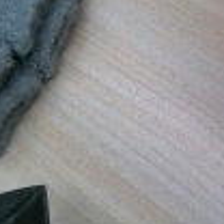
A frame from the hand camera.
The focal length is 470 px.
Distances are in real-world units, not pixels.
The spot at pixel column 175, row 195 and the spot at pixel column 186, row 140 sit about 1.4 cm from each other.
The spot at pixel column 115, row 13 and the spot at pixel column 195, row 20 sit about 2.3 cm from each other.
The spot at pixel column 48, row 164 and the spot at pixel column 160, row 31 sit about 4.7 cm from each other.
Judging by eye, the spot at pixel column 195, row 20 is 13.2 cm from the camera.
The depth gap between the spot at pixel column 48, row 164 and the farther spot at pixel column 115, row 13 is 2.2 cm.
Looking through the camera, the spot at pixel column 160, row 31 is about 13.2 cm away.
